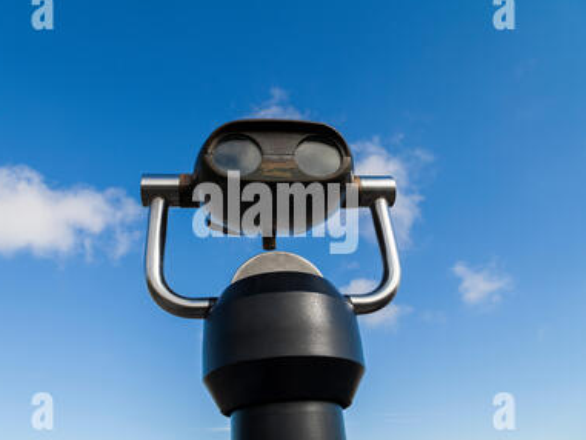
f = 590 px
The metal support arm seen at [157, 251] — how long is it (feet)? Answer: 1.1 feet
Kindly provide the distance between the black mounting post seen at [283, 359] and the coin-operated binoculars seen at [277, 293]. (in feet) Answer: 0.5 feet
